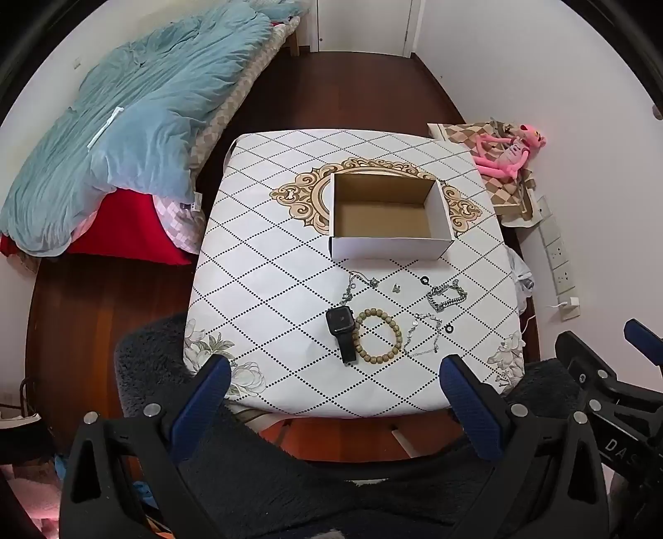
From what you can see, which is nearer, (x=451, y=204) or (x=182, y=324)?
(x=182, y=324)

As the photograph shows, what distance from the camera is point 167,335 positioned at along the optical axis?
34.6 cm

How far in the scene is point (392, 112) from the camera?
1.237 m

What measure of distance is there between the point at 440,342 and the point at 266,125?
1356 mm

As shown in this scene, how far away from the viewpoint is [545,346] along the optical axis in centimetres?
65.5

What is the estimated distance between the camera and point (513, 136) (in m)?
0.705

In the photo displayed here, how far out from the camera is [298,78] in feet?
4.564

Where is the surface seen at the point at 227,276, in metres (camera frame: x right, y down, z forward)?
(-0.172, -0.009, 0.387)

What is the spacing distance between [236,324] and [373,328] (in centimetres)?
20.6

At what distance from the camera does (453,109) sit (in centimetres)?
121.1

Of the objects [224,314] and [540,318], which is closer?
[224,314]

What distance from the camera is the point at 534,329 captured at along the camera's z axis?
719mm

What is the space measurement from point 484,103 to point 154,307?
5.828 ft

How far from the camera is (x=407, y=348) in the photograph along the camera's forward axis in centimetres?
35.3

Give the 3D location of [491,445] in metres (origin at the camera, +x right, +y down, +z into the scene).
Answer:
(0.053, 0.055, 0.059)

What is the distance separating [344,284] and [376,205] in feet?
0.521

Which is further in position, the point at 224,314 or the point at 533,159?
the point at 533,159
